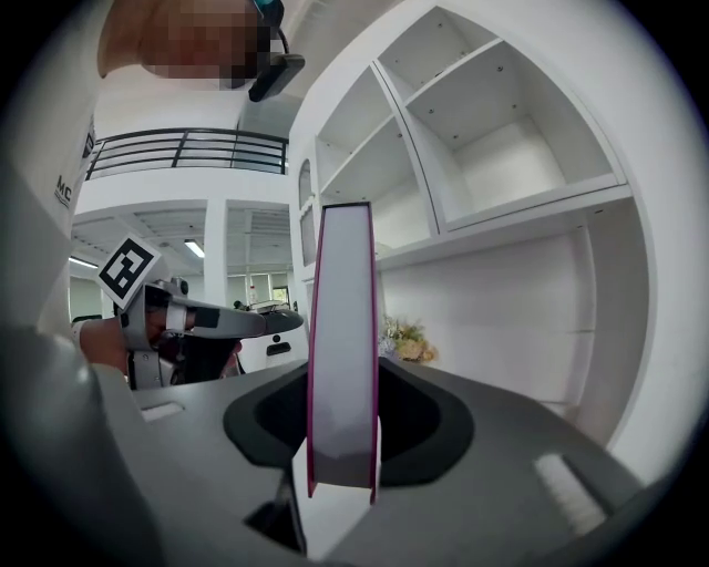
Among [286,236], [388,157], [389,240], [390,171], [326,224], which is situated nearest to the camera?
[326,224]

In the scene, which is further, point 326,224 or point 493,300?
point 493,300

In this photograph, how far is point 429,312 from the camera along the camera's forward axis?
53.4 cm

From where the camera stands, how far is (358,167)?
1.549 feet

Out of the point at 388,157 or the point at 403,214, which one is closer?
the point at 388,157

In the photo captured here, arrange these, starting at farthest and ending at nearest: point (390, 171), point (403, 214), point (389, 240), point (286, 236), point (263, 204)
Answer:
1. point (286, 236)
2. point (263, 204)
3. point (389, 240)
4. point (403, 214)
5. point (390, 171)

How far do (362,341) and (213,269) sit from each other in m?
1.932

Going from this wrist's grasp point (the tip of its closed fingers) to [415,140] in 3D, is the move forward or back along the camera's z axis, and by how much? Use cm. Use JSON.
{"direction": "forward", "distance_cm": 15.5}

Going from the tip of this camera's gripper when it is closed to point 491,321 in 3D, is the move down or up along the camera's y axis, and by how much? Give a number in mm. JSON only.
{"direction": "down", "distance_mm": 62}

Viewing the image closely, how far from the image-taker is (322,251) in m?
0.097

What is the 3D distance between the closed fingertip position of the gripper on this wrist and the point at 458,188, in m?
0.424

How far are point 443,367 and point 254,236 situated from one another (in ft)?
10.832

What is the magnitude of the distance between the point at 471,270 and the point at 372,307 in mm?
456

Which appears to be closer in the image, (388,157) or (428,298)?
(388,157)

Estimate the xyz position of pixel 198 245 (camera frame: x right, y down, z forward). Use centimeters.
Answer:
(-280.2, -61.2, 235.9)

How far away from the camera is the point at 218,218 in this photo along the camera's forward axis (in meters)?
1.432

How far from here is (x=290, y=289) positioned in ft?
20.678

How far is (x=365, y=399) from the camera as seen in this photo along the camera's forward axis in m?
0.071

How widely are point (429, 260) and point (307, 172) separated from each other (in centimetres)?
68.6

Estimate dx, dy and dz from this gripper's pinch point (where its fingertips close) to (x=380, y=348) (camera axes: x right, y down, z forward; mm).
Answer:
(89, 161, 386)

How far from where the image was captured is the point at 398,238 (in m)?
0.616

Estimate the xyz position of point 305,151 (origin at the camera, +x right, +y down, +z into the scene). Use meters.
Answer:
(-0.237, -0.623, 0.682)

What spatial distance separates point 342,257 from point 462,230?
0.735 ft

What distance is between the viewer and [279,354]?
1005 mm

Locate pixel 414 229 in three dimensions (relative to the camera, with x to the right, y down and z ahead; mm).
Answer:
(212, -172, 550)

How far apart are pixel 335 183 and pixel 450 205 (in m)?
0.419

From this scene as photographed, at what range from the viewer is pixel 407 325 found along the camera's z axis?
0.602 meters
